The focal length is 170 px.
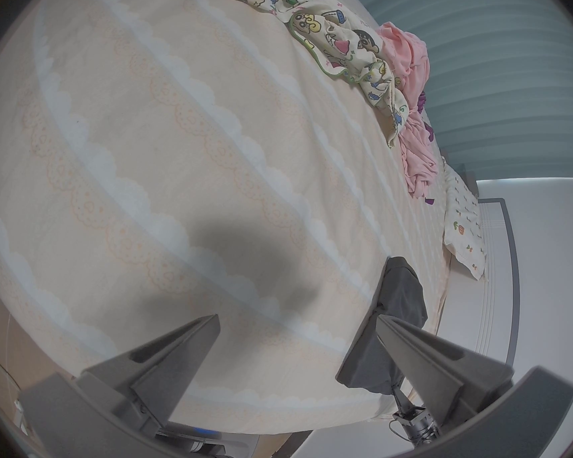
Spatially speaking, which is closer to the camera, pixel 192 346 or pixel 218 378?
pixel 192 346

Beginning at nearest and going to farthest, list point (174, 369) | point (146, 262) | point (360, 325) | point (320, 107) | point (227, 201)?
point (174, 369), point (146, 262), point (227, 201), point (320, 107), point (360, 325)

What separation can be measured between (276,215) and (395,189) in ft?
0.824

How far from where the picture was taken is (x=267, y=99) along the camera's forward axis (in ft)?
0.411

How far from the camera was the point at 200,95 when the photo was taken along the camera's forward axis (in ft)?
0.310

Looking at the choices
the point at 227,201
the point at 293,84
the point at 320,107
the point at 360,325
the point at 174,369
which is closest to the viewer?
the point at 174,369

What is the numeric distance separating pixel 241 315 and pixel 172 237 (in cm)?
6.7

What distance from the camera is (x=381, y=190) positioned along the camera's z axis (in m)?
0.234

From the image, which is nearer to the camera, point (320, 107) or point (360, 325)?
point (320, 107)

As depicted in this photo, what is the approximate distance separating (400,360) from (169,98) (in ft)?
0.650

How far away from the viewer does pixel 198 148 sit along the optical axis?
97 mm

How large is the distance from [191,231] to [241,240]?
0.106 ft

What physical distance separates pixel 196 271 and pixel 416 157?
1.392 feet

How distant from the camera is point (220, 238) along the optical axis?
0.343 feet

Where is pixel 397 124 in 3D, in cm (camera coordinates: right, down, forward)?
(17.6, -17.1, 22.2)

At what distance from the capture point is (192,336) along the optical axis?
0.067 meters

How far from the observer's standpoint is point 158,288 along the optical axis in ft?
0.265

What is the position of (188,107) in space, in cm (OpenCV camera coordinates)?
(-6.4, -7.9, 9.1)

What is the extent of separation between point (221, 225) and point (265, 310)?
0.224 ft

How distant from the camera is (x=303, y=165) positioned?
14.5 centimetres

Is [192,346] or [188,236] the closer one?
[192,346]

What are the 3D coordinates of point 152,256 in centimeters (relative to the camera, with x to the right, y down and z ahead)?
(-7.3, 1.4, 8.0)

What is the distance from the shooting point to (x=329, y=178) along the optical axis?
0.542 ft
